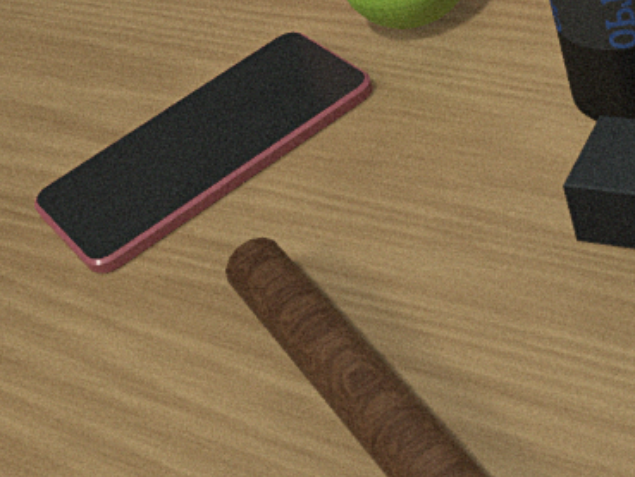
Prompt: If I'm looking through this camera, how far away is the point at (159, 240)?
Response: About 583 mm.

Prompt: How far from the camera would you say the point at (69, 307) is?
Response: About 571 mm.

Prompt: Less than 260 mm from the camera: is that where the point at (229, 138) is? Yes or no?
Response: No.

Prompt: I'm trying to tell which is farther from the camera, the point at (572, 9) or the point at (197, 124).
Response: The point at (197, 124).

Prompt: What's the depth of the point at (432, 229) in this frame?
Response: About 535 mm.

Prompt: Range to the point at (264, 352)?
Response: About 515 mm.

